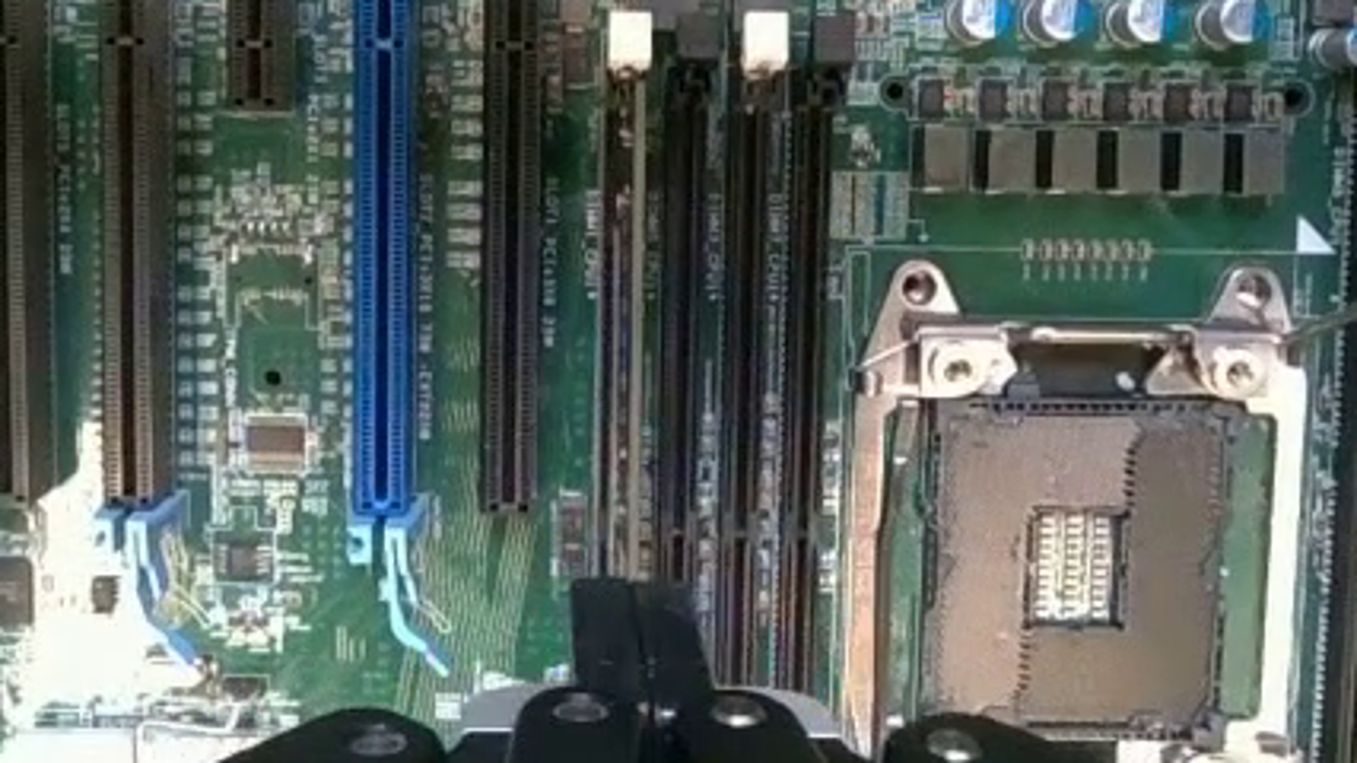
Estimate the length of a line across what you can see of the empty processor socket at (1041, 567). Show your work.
True size: about 4.7 cm
Endpoints: (943, 565), (1219, 571)
Size in the image = sqrt((1219 - 943)^2 + (571 - 565)^2) = 276 px
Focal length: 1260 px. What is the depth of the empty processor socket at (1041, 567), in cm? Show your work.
Depth = focal length * true size / size in the image = 1260 * 4.7 / 276 = 21.5 cm
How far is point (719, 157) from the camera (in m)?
0.205
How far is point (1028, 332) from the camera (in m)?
0.206
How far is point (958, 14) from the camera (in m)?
0.199
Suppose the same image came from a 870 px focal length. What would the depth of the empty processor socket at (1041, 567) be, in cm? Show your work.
Depth = focal length * true size / size in the image = 870 * 4.7 / 276 = 14.8 cm
